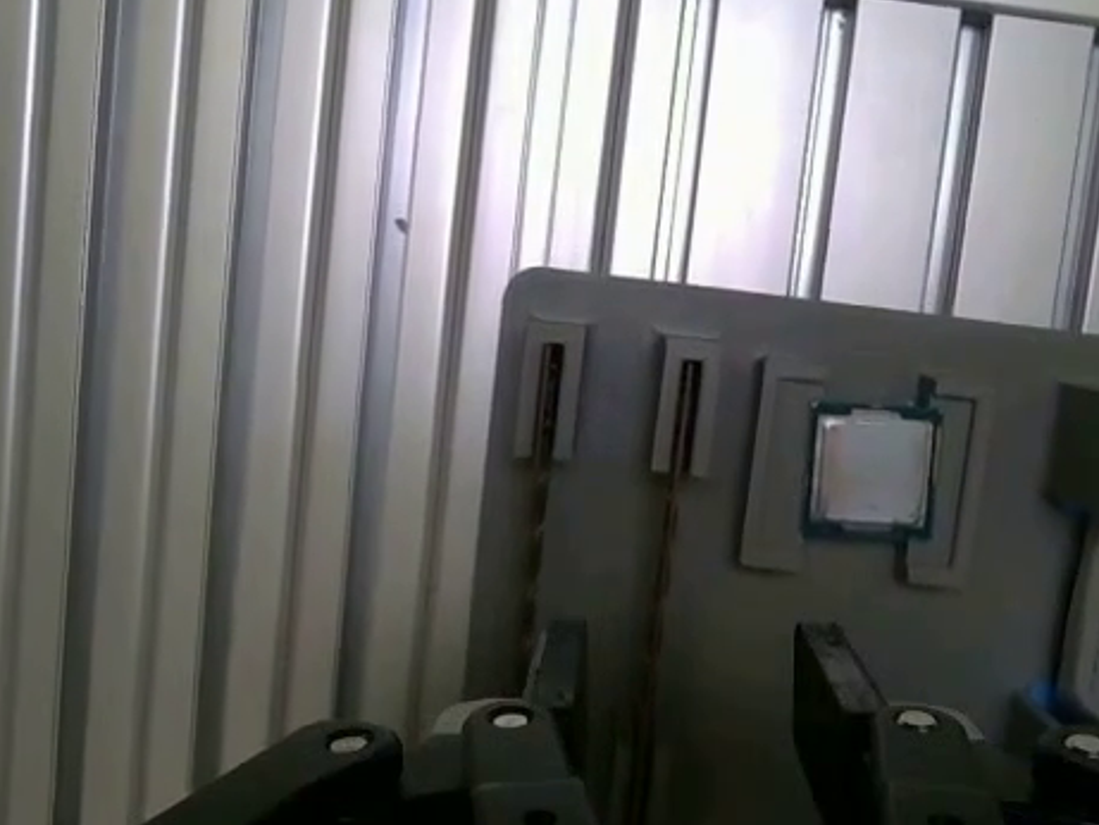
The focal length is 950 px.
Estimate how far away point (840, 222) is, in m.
0.27
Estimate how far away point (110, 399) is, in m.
0.27
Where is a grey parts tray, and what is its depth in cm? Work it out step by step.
Position in the image: (952, 606)
Endpoints: (478, 565), (1060, 635)
Size in the image = √((1060 − 478)² + (635 − 565)²) = 586 px
Real size ≈ 17.0 cm
Depth = focal length × real size ÷ size in the image = 950 × 17.0 ÷ 586 = 27.6 cm
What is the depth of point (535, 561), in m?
0.27
